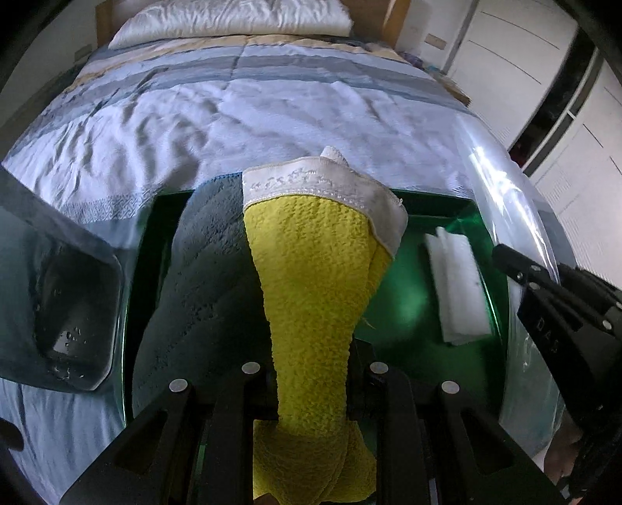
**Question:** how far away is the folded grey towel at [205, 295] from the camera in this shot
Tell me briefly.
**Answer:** Estimated at 104 millimeters.

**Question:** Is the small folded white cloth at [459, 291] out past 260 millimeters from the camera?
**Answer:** no

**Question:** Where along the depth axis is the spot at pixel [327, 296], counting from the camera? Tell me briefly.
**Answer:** Its depth is about 82 millimeters.

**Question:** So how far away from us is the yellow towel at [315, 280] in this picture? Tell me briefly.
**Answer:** It's 83 millimeters away.

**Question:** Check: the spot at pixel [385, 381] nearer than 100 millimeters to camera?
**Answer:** yes

